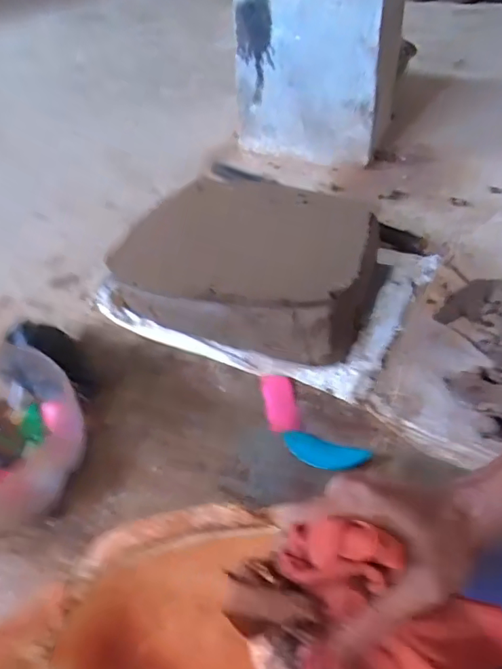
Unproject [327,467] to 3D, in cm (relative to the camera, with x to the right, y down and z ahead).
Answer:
(10.3, 17.9, 70.2)

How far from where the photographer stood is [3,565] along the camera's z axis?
0.601m

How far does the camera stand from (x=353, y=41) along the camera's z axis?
119.7cm

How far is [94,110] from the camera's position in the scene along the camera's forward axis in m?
1.834

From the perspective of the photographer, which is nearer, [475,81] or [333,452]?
[333,452]

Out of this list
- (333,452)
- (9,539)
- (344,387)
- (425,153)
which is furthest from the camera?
(425,153)

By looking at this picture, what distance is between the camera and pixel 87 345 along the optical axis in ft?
2.939

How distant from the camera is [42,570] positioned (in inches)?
23.29

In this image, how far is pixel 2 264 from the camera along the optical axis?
1139 millimetres

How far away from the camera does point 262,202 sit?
1028 mm

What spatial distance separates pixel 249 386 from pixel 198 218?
1.231ft

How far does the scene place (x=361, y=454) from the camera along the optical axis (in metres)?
0.712

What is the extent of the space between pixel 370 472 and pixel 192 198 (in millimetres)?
621

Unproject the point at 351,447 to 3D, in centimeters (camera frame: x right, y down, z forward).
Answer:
(13.9, 15.7, 72.4)

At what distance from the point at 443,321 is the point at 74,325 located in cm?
65.5

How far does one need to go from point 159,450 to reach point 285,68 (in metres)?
1.009

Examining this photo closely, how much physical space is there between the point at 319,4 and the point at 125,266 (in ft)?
2.546

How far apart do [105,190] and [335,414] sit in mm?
866

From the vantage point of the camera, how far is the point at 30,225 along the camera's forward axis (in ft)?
3.797

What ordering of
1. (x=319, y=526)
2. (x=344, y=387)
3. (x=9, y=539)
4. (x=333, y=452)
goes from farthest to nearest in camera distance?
(x=344, y=387), (x=333, y=452), (x=9, y=539), (x=319, y=526)

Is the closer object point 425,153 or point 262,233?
point 262,233

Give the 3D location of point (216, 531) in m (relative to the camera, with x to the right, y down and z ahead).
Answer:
(-0.033, 0.188, 0.495)

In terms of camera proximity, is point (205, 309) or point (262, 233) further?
point (262, 233)
